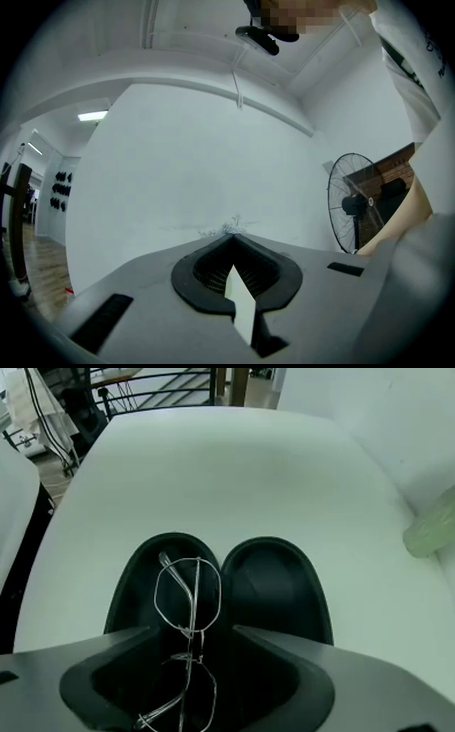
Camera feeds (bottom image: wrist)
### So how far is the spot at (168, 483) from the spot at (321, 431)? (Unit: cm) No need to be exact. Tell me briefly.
The distance from the spot at (168, 483) to the spot at (321, 431) is 37 cm.

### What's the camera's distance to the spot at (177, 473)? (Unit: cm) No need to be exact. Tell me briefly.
The estimated depth of the spot at (177, 473) from the camera is 21 cm.

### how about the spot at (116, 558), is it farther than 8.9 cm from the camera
yes

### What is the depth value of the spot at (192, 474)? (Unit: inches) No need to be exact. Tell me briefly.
The spot at (192, 474) has a depth from the camera of 8 in.

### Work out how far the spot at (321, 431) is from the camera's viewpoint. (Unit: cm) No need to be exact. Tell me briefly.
From the viewpoint of this photo, the spot at (321, 431) is 33 cm away.

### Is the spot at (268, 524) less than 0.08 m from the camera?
no

